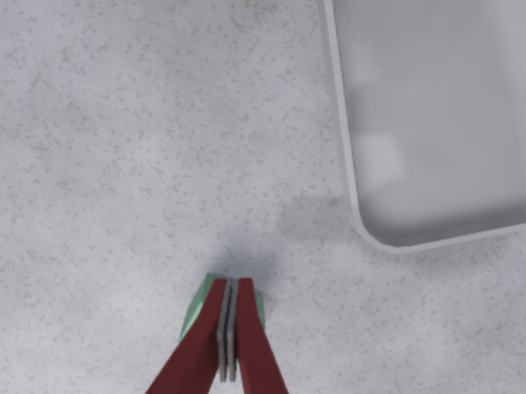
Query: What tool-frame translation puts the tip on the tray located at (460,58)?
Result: About 5.1 inches to the right, 3.4 inches up and 4.3 inches forward.
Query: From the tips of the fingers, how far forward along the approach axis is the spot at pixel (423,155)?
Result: 4.2 inches in the pointing direction.
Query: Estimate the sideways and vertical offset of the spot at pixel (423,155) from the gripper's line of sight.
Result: Roughly 4.4 inches to the right and 1.1 inches up.
